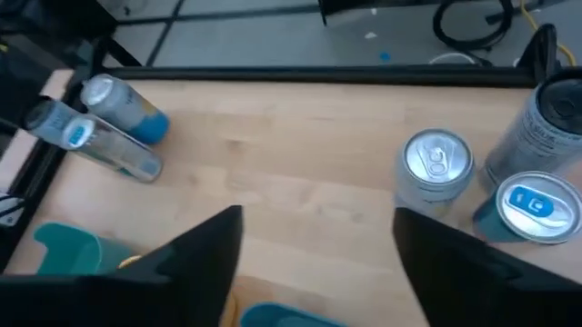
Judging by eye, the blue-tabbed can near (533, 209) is 20.2 centimetres from the camera.
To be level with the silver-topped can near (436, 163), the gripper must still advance 13.9 centimetres.
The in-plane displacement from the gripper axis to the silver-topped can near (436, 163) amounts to 11.3 centimetres to the right and 3.1 centimetres down.
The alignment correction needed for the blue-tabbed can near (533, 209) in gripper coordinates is 15.7 centimetres to the right and 4.4 centimetres down.
